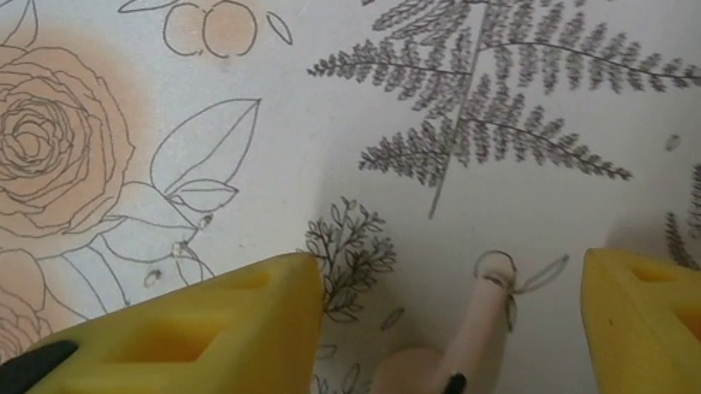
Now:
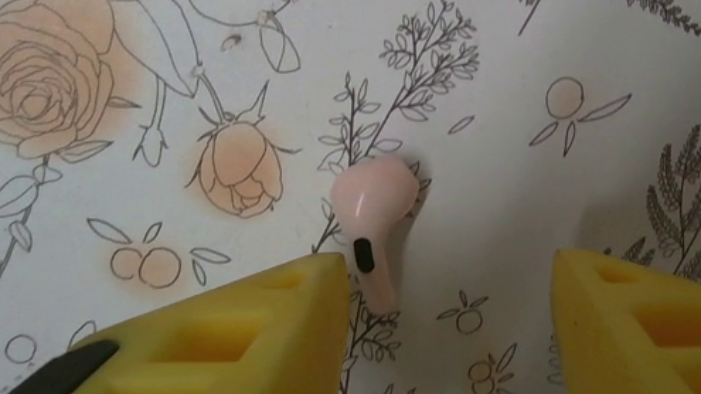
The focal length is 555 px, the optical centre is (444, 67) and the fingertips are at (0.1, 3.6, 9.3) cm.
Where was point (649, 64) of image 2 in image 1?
[579, 220]
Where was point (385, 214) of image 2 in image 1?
out of view
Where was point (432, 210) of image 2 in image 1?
out of view
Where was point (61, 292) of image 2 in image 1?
out of view
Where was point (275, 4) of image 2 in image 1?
[185, 235]
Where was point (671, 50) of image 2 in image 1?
[600, 200]
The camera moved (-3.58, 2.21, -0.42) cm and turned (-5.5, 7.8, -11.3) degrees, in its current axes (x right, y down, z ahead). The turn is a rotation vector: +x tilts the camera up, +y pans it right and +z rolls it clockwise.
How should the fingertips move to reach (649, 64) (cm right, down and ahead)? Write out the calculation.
Match in image 1: (579, 220)
Lens distortion: small
Without the rotation = (579, 220) rotated by (5.5, -7.8, 11.3) degrees = (474, 177)
Parallax in x = 474 - 649 = -175 px
Pixels from centre = 474 - 444 = 30 px
Depth = (focal length × move right - pixels from centre × move ahead) / parallax = (555 × (-3.58) - 30 × (-0.42)) / (-175) = (-1986.9 - (-12.6)) / (-175) = -1974.3 / (-175) = 11.3 cm
Right of the camera = (x - centre x) × depth / focal length = (649 - 444) × 11.3 / 555 = 4.2 cm
Down from the camera = (y - centre y) × depth / focal length = (64 - 67) × 11.3 / 555 = -0.1 cm
Offset = (right, down, depth) - fingertips = (4.2, -0.1, 11.3) - (0.1, 3.6, 9.3) = (4.1, -3.7, 2.0) cm
Between the fingers? no
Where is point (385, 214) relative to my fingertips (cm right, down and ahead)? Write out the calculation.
Match in image 1: out of view, so can't triangulate
Depth by eye ≈ 10.4 cm
Right of the camera = (x - centre x) × depth / focal length = (385 - 444) × 10.4 / 555 = -1.1 cm
Down from the camera = (y - centre y) × depth / focal length = (214 - 67) × 10.4 / 555 = 2.8 cm
Offset = (right, down, depth) - fingertips = (-1.1, 2.8, 10.4) - (0.1, 3.6, 9.3) = (-1.2, -0.8, 1.1) cm
Between the fingers? maybe
